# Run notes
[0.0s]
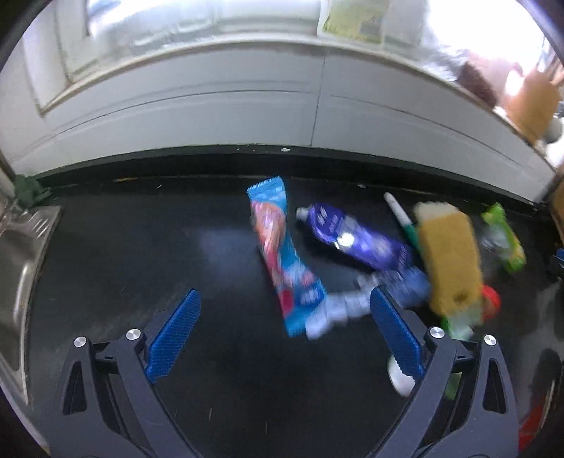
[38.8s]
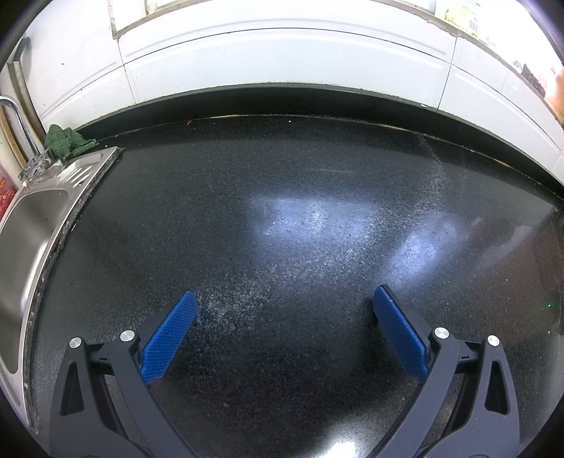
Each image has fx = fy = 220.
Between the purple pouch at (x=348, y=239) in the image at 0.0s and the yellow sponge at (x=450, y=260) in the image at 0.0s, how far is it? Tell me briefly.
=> I get 11.2 cm.
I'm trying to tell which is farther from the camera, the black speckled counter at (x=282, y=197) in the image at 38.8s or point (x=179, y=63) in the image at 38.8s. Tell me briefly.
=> Point (x=179, y=63) in the image at 38.8s is further.
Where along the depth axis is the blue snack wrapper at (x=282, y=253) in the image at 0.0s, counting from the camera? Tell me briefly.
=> It's 18.5 cm away.
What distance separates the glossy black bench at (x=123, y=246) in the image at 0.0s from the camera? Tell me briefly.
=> Somewhere near 21.4 cm.
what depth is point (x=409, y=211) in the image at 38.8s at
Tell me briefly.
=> I'd estimate 15.4 cm.
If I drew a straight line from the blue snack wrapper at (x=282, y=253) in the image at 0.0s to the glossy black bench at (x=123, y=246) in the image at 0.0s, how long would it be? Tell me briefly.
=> The distance is about 19.8 cm.
